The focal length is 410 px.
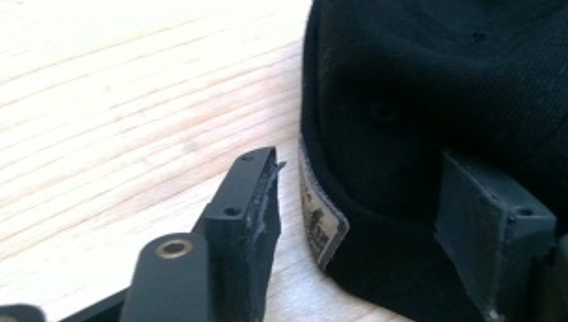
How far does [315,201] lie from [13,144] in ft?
0.389

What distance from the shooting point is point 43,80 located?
168 millimetres

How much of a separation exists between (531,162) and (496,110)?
1.3cm

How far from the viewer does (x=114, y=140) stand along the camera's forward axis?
6.15 inches

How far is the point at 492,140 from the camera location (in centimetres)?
8.1

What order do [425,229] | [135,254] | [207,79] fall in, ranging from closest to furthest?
[425,229], [135,254], [207,79]

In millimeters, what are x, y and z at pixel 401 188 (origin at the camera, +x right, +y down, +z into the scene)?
(30, 7, 100)

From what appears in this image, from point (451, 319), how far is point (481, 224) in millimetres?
41

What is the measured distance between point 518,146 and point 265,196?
0.054 meters

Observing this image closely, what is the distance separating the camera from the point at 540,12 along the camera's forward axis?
0.099m

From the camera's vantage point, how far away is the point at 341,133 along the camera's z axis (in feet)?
0.329

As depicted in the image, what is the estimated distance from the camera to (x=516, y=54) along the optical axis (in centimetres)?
7.8

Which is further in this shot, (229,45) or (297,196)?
(229,45)

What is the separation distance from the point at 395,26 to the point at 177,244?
0.216ft

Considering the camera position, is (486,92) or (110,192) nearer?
(486,92)

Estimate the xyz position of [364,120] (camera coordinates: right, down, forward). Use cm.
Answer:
(1.9, -1.0, 9.7)

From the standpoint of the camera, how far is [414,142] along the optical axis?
9.6cm

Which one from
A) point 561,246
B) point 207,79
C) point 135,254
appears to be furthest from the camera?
point 207,79

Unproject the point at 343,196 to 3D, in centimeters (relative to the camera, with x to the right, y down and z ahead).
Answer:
(1.5, 0.9, 9.8)

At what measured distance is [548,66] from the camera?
0.075 meters

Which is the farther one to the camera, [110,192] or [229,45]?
[229,45]

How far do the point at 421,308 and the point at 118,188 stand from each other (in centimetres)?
10.8

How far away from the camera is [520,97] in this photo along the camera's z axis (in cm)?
7.5
